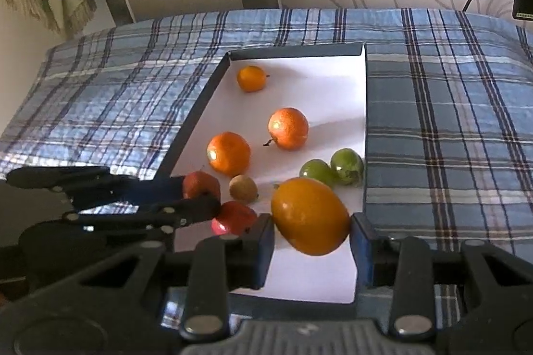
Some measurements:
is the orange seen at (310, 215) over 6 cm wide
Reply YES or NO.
NO.
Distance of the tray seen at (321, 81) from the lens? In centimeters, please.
42.5 cm.
